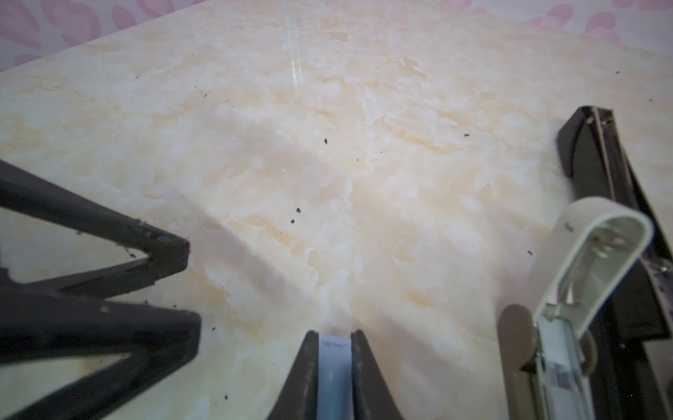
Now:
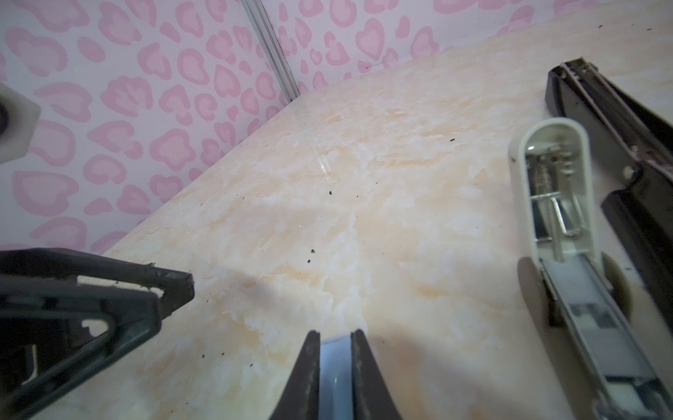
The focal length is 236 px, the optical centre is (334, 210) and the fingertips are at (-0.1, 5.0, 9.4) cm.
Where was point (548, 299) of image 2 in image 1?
[533, 353]
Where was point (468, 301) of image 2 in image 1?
[451, 320]
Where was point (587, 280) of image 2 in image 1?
[564, 344]
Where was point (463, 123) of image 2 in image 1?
[480, 119]
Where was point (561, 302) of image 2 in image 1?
[541, 357]
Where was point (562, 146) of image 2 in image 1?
[611, 230]
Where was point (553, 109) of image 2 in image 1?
[565, 149]
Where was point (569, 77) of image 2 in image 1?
[594, 126]
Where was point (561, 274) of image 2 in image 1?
[547, 333]
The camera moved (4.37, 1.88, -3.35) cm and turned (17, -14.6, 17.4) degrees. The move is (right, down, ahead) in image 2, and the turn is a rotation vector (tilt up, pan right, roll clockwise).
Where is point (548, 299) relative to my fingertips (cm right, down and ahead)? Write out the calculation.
In image 1: (533, 353)
Lens distortion: small
Corrected for the turn = (533, 353) rotated by (-17, 14.6, -17.4) degrees = (848, 430)
Shift in x = 848 - 548 = 300 px
Pixels from centre = 848 - 334 = 514 px
Depth = (focal length * move right - pixels from centre * move ahead) / shift = (236 * 4.37 - 514 * (-3.35)) / 300 = (1031.32 - (-1721.9)) / 300 = 2753.22 / 300 = 9.2 cm
Right of the camera ~ 8.4 cm
Down from the camera ~ 3.3 cm
From the fingertips = (right, down, depth) - fingertips = (8.4, 3.3, 9.2) - (-0.1, 5.0, 9.4) = (8.5, -1.7, -0.2) cm
Would closing now pinch that exact spot? no
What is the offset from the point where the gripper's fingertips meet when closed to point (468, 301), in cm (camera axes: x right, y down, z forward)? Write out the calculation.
In image 1: (451, 320)
Lens distortion: small
Corrected for the turn = (451, 320) rotated by (-17, 14.6, -17.4) degrees = (636, 388)
Shift in x = 636 - 468 = 168 px
Pixels from centre = 636 - 334 = 302 px
Depth = (focal length * move right - pixels from centre * move ahead) / shift = (236 * 4.37 - 302 * (-3.35)) / 168 = (1031.32 - (-1011.7)) / 168 = 2043.02 / 168 = 12.2 cm
Right of the camera ~ 7.0 cm
Down from the camera ~ 4.4 cm
From the fingertips = (right, down, depth) - fingertips = (7.0, 4.4, 12.2) - (-0.1, 5.0, 9.4) = (7.1, -0.6, 2.8) cm
Would closing now pinch that exact spot? no
